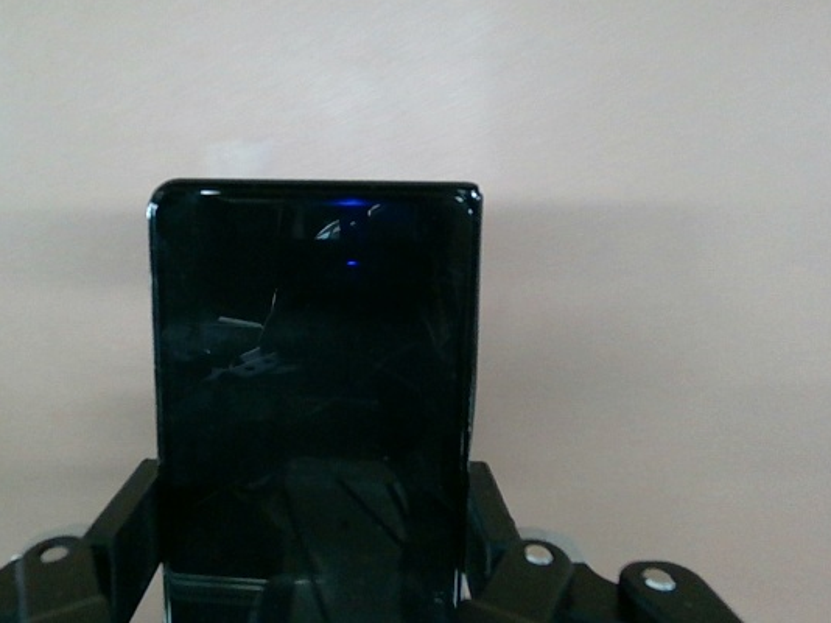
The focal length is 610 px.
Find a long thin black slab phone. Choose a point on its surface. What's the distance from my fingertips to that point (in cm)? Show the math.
Where the fingertips would meet: at (314, 484), depth ≈ 16.4 cm
Long thin black slab phone: at (316, 390), depth ≈ 13.4 cm
Forward = object depth − fingertip depth = 13.4 − 16.4 = -3.0 cm
Right of the fingertips ≈ 0.3 cm
Down from the fingertips ≈ -3.3 cm
Straight-line distance = √(forward² + right² + down²) = √((-3.0)² + 0.3² + (-3.3)²) = 4.5 cm
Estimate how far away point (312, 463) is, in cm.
13.6
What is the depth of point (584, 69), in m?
0.216
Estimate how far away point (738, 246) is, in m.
0.227
